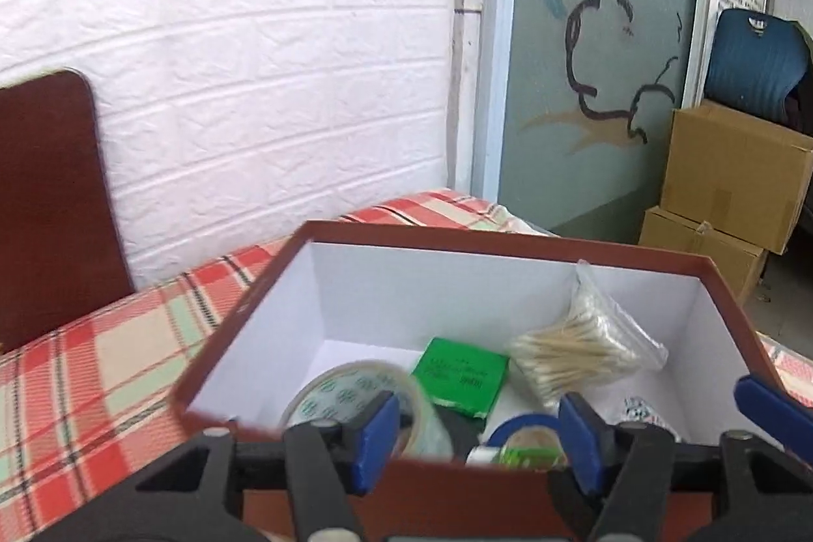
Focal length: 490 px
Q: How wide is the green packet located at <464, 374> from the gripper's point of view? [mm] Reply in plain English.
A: A gripper closing on the green packet located at <464, 374> needs an opening of about 59 mm.
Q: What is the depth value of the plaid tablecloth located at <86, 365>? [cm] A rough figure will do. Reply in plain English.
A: The depth of the plaid tablecloth located at <86, 365> is 29 cm.
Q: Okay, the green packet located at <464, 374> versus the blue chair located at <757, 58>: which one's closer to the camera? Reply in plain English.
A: When the green packet located at <464, 374> and the blue chair located at <757, 58> are compared by distance to the camera, the closer is the green packet.
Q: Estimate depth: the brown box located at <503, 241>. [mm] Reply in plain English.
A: In camera coordinates, the brown box located at <503, 241> has a depth of 311 mm.
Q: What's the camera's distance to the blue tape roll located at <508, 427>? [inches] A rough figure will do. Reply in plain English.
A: The blue tape roll located at <508, 427> has a depth from the camera of 11 in.
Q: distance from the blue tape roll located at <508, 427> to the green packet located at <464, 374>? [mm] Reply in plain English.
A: The straight-line distance between the blue tape roll located at <508, 427> and the green packet located at <464, 374> is 54 mm.
